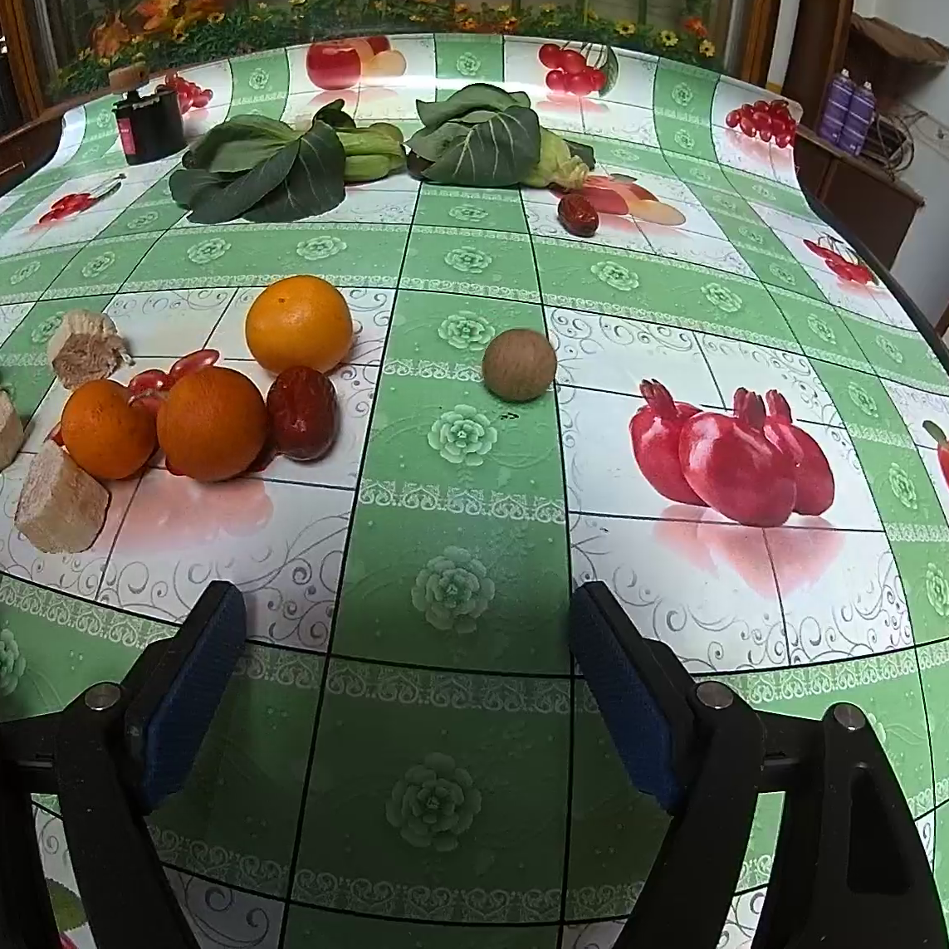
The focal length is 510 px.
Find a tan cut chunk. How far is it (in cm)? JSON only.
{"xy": [61, 508], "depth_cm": 12.0}
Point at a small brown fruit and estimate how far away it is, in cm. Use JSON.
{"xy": [517, 362], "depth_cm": 15.1}
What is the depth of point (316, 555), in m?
0.131
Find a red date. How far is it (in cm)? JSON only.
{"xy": [300, 399], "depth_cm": 13.9}
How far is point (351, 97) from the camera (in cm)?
37.1
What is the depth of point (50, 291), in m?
0.220
